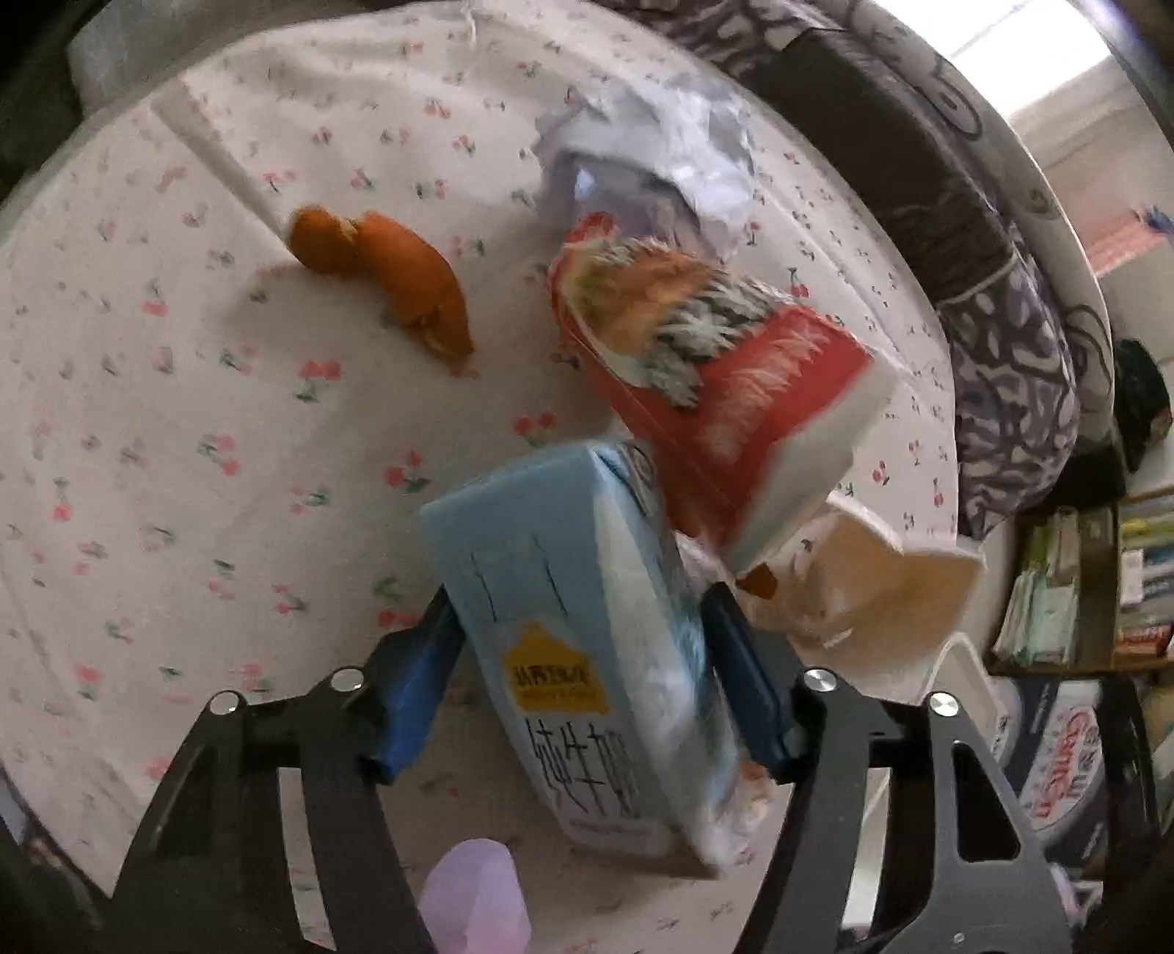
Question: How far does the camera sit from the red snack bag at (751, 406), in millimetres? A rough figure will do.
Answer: Estimated at 83 mm.

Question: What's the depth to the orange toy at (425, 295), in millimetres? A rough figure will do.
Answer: 129 mm.

